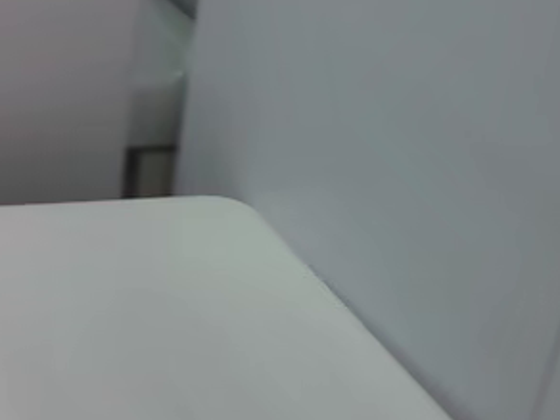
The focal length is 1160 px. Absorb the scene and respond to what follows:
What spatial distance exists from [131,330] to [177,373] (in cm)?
4.3

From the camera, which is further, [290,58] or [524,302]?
[290,58]

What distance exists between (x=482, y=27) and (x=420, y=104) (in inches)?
2.25

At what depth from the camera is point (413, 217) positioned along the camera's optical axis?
0.573 meters

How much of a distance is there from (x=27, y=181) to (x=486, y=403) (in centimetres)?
37.8

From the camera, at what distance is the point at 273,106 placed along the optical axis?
27.39 inches

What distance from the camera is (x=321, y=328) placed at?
24.03 inches

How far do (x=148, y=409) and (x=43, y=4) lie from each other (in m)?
0.314

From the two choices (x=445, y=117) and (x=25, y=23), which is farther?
(x=25, y=23)

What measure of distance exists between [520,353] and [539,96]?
0.112 m

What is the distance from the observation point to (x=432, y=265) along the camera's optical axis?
0.561 metres

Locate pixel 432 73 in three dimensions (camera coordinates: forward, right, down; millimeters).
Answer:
(551, 72, -64)

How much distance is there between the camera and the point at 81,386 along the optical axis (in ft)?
1.757

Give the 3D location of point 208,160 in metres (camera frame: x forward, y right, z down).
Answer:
(0.785, -0.049, -0.034)

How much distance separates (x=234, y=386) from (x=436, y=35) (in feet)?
0.627

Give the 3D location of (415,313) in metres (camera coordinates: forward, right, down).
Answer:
(0.576, 0.067, 0.051)

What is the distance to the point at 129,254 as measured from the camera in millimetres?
659

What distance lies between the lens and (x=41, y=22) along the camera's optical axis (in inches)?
28.94

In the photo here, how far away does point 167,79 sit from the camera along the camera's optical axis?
0.816 m

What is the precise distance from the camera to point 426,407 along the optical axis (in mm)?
554
